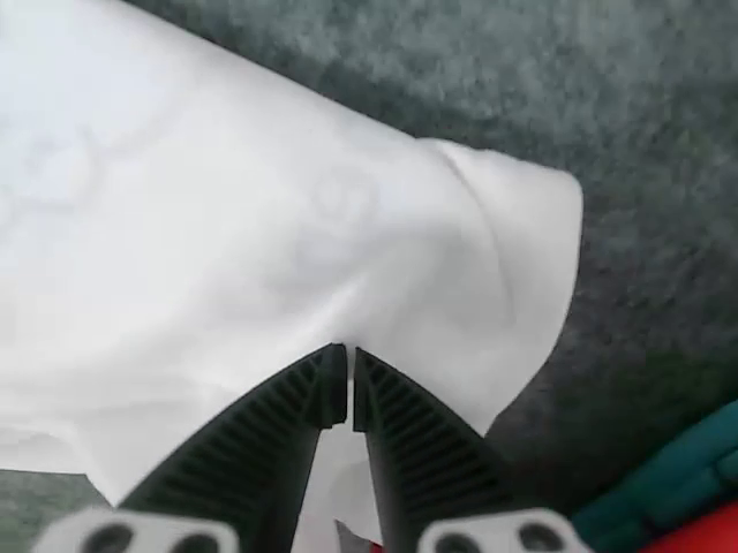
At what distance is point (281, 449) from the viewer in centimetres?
9.5

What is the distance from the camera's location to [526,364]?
0.13 m

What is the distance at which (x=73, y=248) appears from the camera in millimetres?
128

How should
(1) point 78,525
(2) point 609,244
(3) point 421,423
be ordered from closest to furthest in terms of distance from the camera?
(1) point 78,525 < (3) point 421,423 < (2) point 609,244

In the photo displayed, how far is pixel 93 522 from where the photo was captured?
0.07m

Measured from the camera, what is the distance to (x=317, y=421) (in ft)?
0.37

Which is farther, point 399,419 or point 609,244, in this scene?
point 609,244

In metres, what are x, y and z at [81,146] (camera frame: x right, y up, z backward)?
(-0.068, 0.030, -0.120)

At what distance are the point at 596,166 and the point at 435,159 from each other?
0.04 metres

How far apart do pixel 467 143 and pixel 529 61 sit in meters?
0.02

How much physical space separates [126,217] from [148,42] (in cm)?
4.0

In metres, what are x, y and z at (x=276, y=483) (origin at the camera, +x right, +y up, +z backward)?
(-0.017, -0.035, -0.087)

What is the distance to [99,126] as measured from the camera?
0.383 ft

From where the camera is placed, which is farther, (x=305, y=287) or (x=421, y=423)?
(x=305, y=287)

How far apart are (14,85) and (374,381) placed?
0.343ft

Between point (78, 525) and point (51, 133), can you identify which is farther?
point (51, 133)

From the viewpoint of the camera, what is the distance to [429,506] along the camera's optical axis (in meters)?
0.08

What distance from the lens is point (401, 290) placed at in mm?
124

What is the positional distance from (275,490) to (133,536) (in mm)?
22

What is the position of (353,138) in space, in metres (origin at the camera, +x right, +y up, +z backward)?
(-0.006, 0.030, -0.112)

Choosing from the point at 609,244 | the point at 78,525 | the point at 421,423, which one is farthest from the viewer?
the point at 609,244

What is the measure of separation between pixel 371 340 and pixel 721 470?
97 mm

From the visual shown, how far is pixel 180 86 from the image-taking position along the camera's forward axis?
110mm
